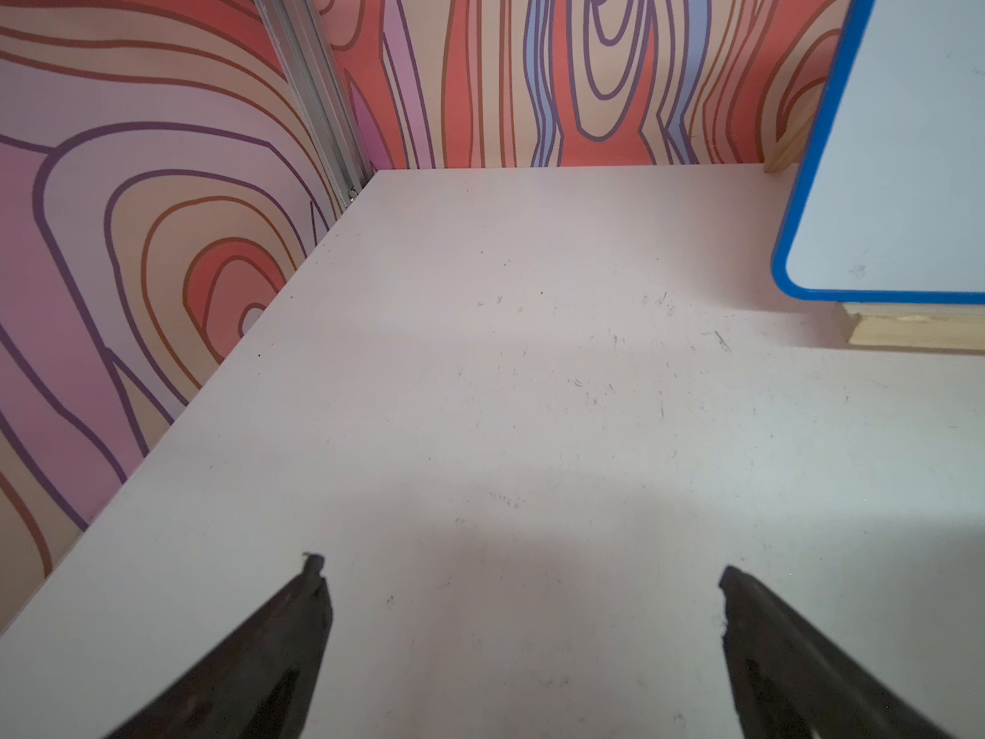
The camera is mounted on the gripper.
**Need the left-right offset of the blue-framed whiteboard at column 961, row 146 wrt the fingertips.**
16.2 centimeters to the right

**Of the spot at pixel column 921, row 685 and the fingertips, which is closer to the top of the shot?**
the fingertips

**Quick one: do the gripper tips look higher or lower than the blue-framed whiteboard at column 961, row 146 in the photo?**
lower

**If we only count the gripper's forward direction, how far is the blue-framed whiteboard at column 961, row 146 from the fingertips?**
10.5 centimeters

